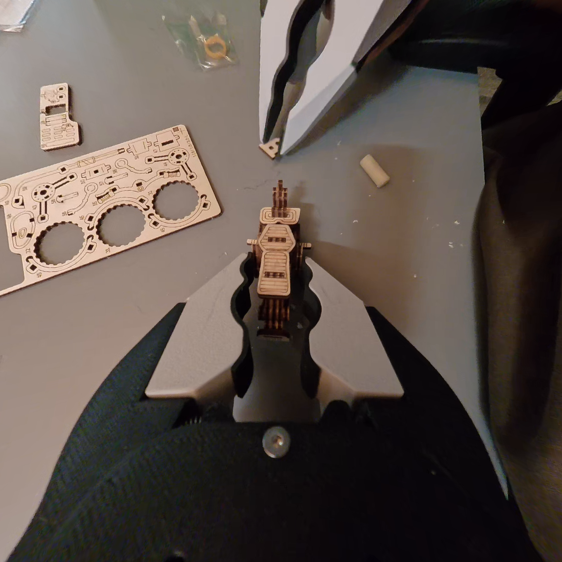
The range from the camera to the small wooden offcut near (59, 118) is 19.1 centimeters.
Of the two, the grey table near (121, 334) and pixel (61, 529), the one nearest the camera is pixel (61, 529).
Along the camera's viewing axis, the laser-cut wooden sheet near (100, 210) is 17.0 centimeters out.
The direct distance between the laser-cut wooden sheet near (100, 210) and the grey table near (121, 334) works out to 9.3 centimeters.
